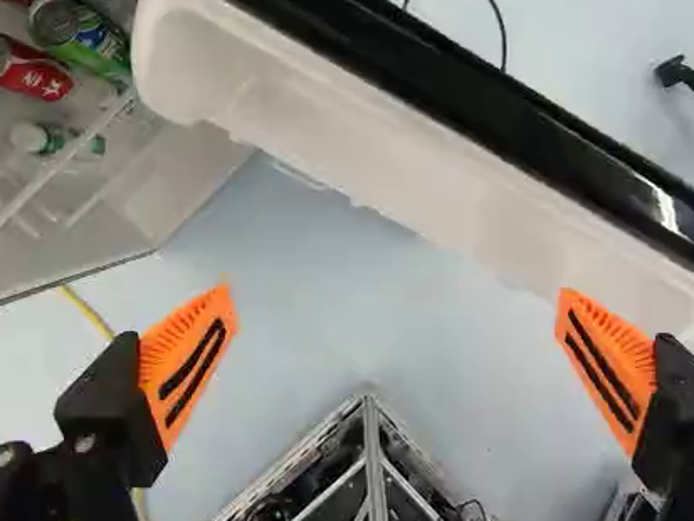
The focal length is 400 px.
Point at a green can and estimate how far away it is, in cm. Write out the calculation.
Location: (68, 27)
Edges: (70, 65), (96, 12)
Span in pixels = sqrt((96 - 70)^2 + (65 - 12)^2) = 59 px
Actual span: about 6.6 cm
Distance = focal length * actual span / span in pixels = 400 * 6.6 / 59 = 44.7 cm
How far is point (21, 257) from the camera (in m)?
0.560
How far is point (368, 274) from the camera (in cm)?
99.6
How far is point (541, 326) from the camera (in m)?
1.063
